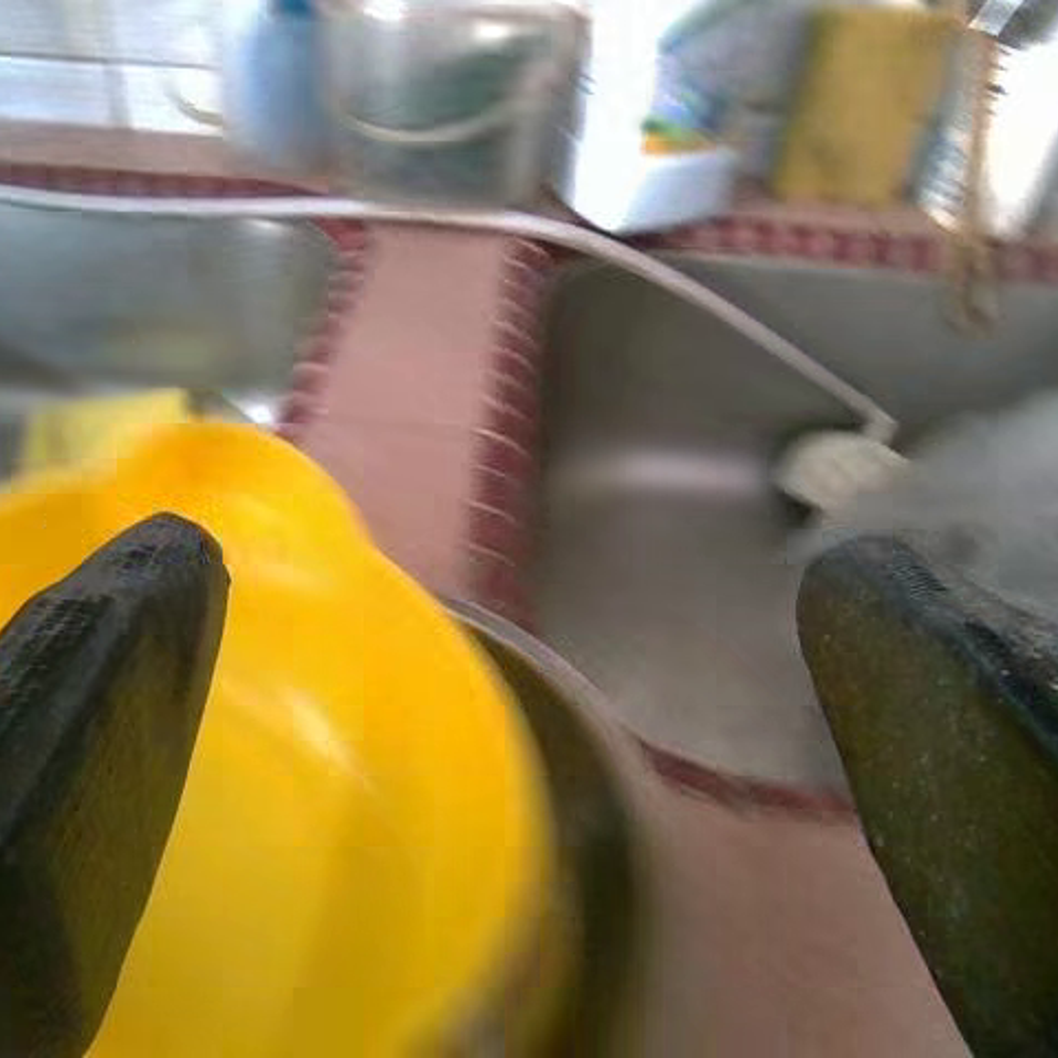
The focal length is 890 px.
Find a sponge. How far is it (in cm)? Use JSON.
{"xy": [871, 82], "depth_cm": 44.2}
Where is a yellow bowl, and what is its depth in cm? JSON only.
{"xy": [353, 887], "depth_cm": 15.2}
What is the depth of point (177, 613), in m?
0.08
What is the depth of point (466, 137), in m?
0.40
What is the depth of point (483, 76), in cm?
39.1
